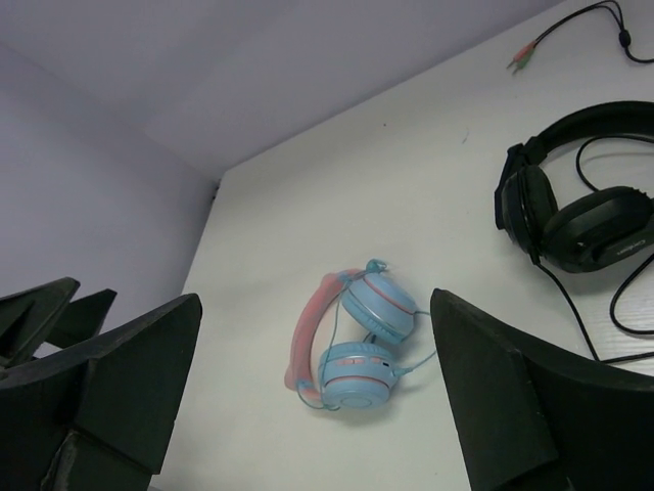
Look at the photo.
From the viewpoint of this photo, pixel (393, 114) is 68cm away.
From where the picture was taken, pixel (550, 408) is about 7cm away.
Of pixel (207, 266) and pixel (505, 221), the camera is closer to pixel (505, 221).
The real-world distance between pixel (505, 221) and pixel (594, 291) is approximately 10cm.
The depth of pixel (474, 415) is 11cm.
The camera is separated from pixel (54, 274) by 77cm.
